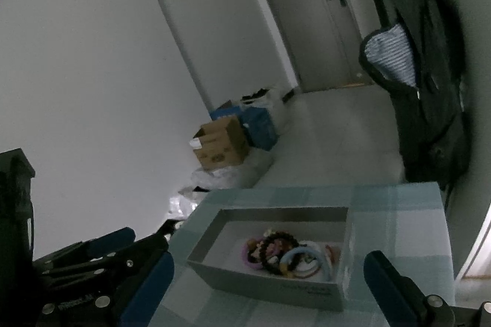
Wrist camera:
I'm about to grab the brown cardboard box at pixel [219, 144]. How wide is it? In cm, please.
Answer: approx. 29.3 cm
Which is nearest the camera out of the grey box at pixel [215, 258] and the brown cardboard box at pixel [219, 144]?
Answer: the grey box
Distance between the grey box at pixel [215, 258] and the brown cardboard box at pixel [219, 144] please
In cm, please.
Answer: approx. 95.6 cm
